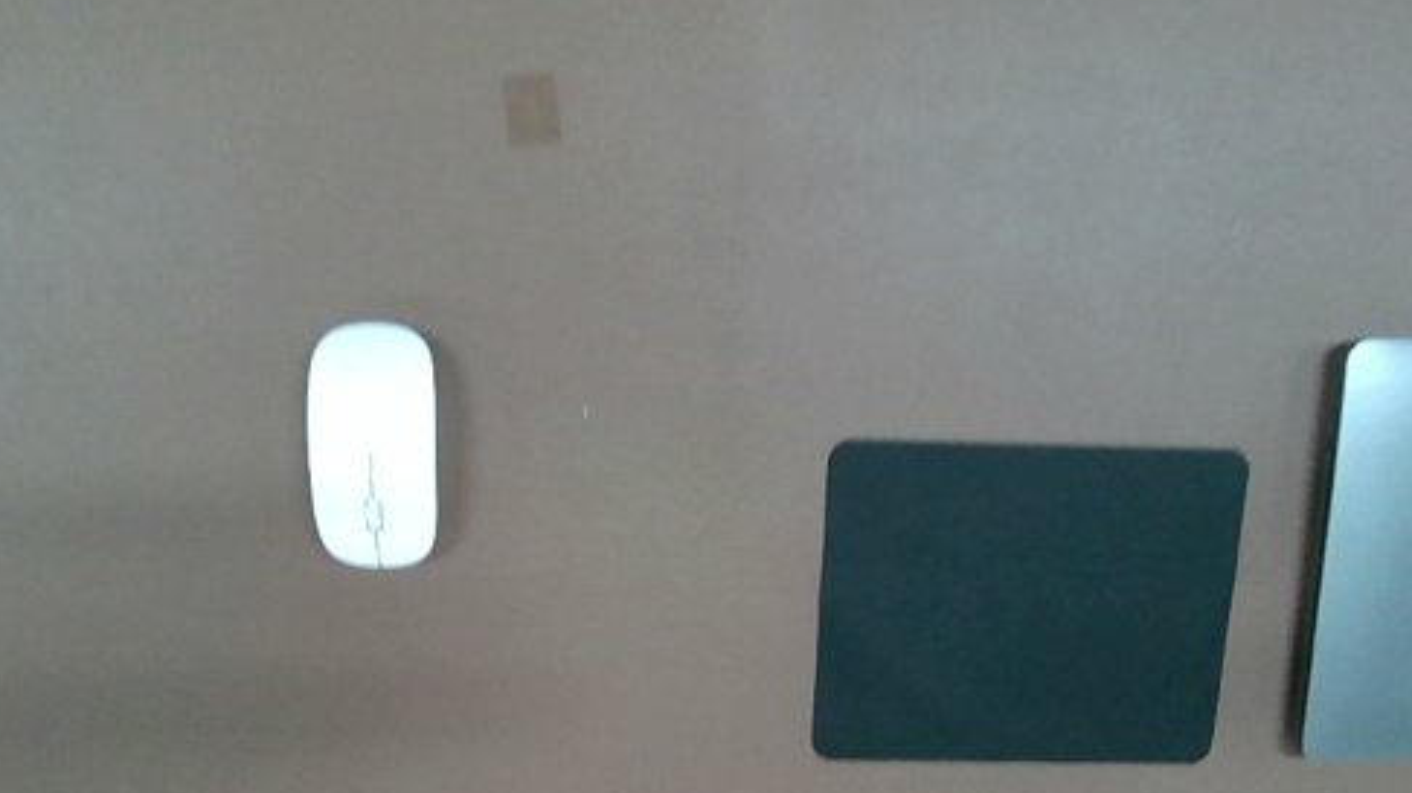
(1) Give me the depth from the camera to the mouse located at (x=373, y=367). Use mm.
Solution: Approx. 508 millimetres
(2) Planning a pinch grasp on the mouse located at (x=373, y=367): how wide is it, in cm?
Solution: Approx. 5.7 centimetres
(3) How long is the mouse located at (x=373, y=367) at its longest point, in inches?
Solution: Approx. 4.5 inches
